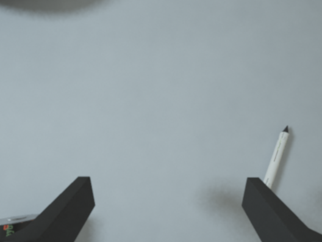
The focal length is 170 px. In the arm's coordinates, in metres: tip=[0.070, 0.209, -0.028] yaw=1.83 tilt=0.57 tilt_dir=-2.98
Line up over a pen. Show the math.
Pen: pixel (276, 158)
Spot straight below the gripper: (165, 185)
Gap right in the image ~ 0.109 m
Gap up in the image ~ 0.027 m
Image right, in the arm's axes = (cos(yaw), sin(yaw)) = (cos(1.83), sin(1.83)) = (-0.256, 0.967)
Image up, in the arm's axes = (-sin(yaw), cos(yaw)) = (-0.967, -0.256)
Move = gap right * image right + gap up * image up = 0.109 * (-0.256, 0.967) + 0.027 * (-0.967, -0.256) = (-0.054, 0.098) m
Goal = tip + move = (0.070, 0.209) + (-0.054, 0.098) = (0.016, 0.307) m
Length of the move = sqrt((-0.054)**2 + 0.098**2) = 0.112 m
Lined up already (within 0.02 m)? 0.112 >= 0.02, so no
